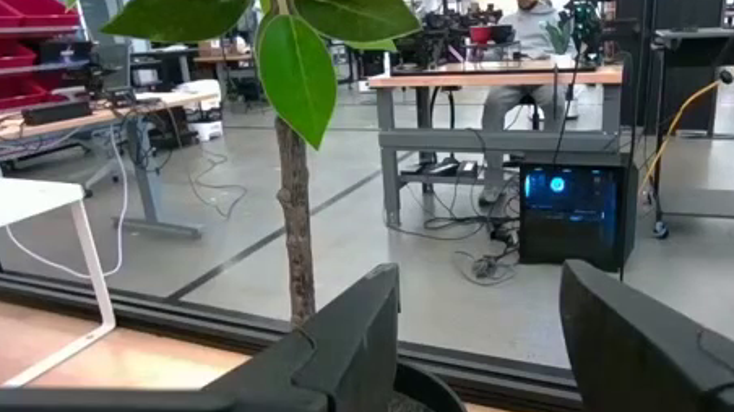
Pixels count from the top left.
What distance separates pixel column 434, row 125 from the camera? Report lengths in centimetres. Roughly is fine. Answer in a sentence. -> The z-distance from the camera to pixel column 434, row 125 is 319 cm.
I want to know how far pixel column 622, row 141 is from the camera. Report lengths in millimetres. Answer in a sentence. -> Relative to the camera, pixel column 622, row 141 sits at a depth of 2096 mm.
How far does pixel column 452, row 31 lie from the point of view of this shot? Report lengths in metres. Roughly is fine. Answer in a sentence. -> Relative to the camera, pixel column 452, row 31 sits at a depth of 2.73 m.
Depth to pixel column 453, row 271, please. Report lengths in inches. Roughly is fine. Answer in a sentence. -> Pixel column 453, row 271 sits 93 in from the camera.
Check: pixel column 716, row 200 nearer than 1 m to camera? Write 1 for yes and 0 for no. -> 0
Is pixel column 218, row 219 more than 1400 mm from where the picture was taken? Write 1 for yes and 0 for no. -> 1
